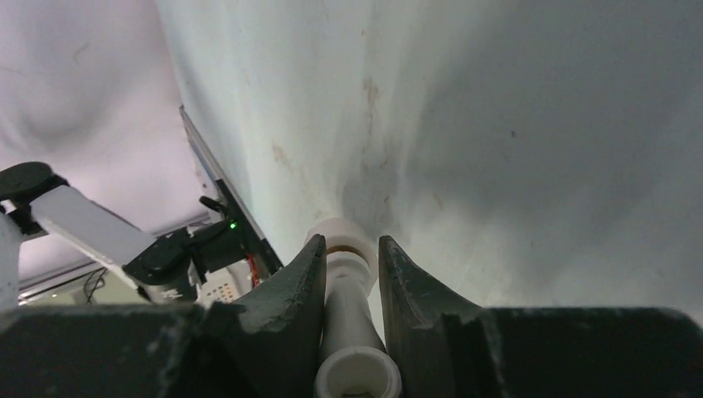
Which one is closer to the lens, the surface at (x=90, y=38) or the surface at (x=472, y=296), in this image?
surface at (x=472, y=296)
Using depth, how far is the surface at (x=227, y=19) from the surface at (x=361, y=367) in millimeters? No need to be exact. Number only.
291
What depth would a depth sensor at the camera report for the surface at (x=361, y=367) in millimeters? No need to be exact. Number only.
79
Depth of the surface at (x=468, y=204) from the viewer in millimeters? No need to be exact. Number only.
131
Estimate the camera's range to the surface at (x=406, y=237). Use millimeters. No need to be exact. Number only.
174
Please give distance of the surface at (x=321, y=36) from the surface at (x=468, y=204). Use millimeters. No need to be exact. Number only.
110
